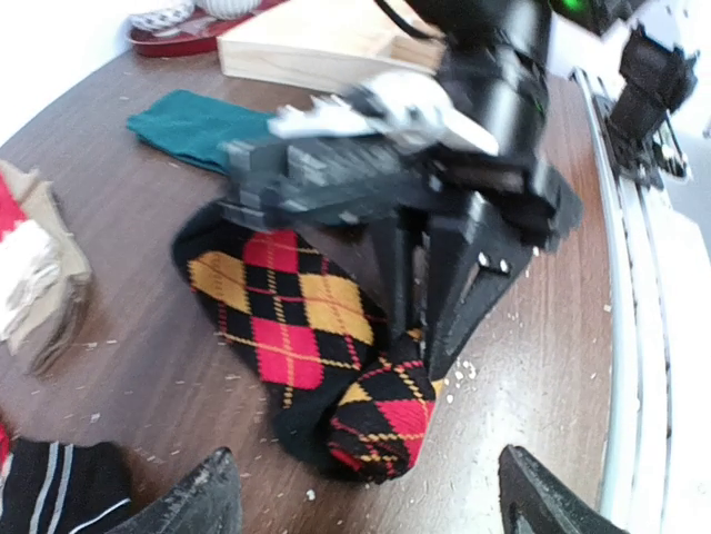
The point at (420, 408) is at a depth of 5.9in.
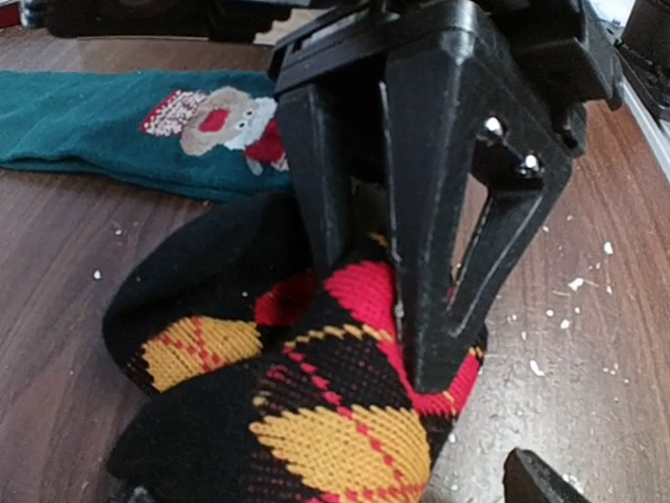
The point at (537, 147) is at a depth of 4.0in.
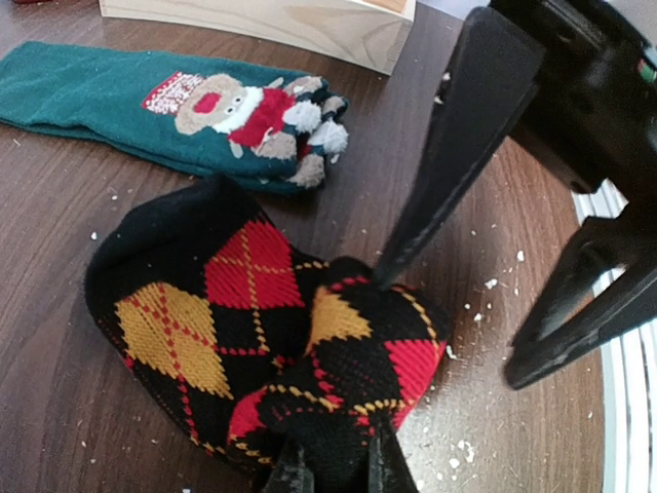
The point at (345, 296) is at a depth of 3.7in.
